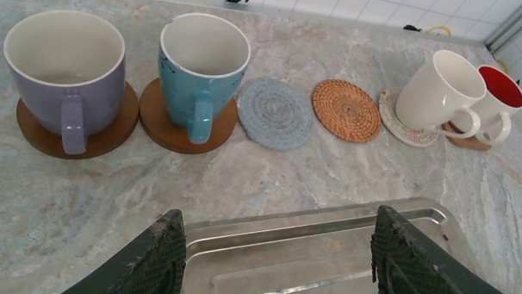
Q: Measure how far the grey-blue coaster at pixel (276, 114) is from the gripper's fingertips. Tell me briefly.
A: Close to 13 inches.
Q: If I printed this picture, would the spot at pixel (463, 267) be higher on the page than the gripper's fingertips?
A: No.
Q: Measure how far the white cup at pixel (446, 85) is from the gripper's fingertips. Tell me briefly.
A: Close to 15 inches.
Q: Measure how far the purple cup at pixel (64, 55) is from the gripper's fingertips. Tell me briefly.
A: Close to 12 inches.
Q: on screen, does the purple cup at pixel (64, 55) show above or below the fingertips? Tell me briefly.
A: In the 2D image, the purple cup at pixel (64, 55) is above the fingertips.
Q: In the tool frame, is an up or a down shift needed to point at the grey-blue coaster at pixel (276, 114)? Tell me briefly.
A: Shift down.
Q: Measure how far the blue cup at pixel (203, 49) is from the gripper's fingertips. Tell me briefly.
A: Close to 11 inches.
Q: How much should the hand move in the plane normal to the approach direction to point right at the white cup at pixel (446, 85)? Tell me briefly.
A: Go 8 inches right and 4 inches down.
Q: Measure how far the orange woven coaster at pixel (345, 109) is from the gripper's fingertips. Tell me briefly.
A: Close to 16 inches.
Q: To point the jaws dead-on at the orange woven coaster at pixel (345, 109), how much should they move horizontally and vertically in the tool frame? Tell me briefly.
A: You'd move 4 inches right and 6 inches down.
